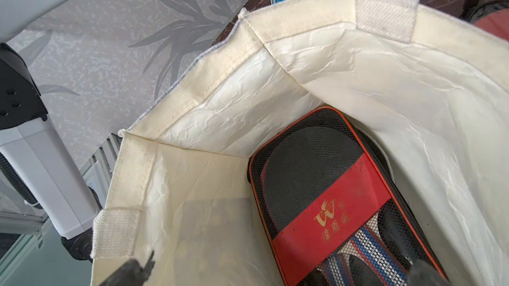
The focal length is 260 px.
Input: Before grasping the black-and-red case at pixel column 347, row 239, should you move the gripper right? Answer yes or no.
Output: Yes.
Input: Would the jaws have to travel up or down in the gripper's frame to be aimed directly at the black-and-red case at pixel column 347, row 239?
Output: Down.
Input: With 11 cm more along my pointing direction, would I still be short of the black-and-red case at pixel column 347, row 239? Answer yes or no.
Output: Yes.
